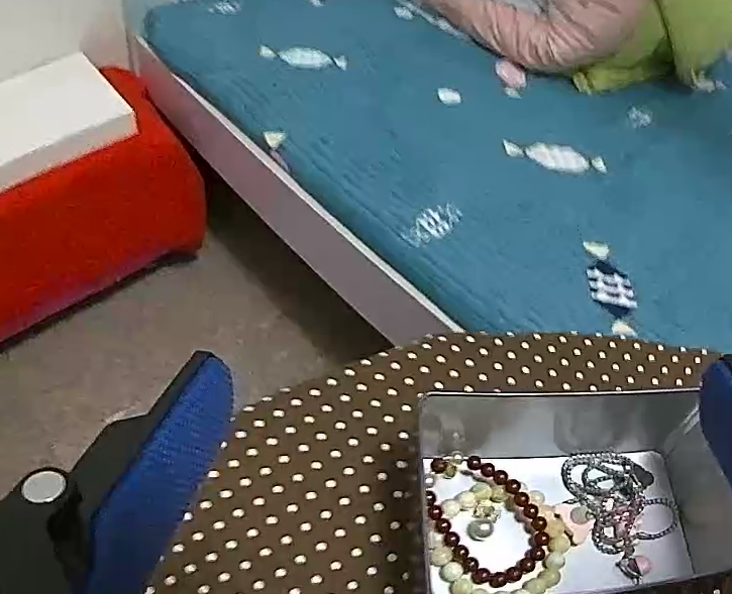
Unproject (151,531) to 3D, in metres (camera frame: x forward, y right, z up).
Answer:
(0.089, -0.034, -0.038)

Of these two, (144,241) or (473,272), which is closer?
(473,272)

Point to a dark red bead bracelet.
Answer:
(458, 550)

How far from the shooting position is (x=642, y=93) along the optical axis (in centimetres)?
115.3

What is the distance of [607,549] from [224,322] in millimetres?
1045

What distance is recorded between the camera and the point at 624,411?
0.902 feet

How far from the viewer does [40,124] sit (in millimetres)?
990

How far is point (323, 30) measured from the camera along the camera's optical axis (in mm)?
1196

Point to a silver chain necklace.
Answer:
(613, 498)

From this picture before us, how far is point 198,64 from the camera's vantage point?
1.092 meters

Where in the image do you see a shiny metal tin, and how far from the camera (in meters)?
(456,414), 0.273 meters

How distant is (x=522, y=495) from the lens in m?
0.287

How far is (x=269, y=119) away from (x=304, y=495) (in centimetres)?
80.1

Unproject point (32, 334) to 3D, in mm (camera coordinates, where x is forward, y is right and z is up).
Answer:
(1162, -697, -104)

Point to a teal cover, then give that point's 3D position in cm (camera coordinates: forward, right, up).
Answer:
(618, 186), at (93.4, 40.8, 17.4)

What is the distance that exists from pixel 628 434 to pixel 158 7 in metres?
1.289

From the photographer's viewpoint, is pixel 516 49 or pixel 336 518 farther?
pixel 516 49

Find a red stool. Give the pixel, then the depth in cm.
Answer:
(63, 206), 100.0 cm

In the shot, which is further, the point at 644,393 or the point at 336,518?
the point at 336,518

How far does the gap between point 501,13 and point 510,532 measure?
1.122 metres

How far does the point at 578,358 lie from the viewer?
361 mm

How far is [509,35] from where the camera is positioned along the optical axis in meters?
1.141
